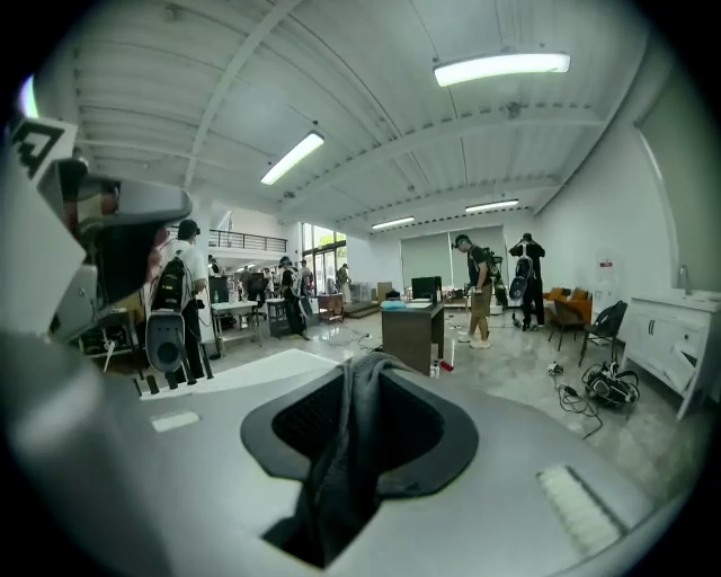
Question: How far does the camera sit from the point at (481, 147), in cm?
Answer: 165.6 centimeters.

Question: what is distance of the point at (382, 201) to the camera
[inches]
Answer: 139.3 inches.

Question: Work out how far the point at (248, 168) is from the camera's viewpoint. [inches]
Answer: 76.2 inches.

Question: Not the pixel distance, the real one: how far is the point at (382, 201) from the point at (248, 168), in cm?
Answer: 266.0 centimeters.

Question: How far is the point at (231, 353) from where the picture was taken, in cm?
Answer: 212.7 centimeters.

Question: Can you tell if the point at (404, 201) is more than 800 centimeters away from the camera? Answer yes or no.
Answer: No.

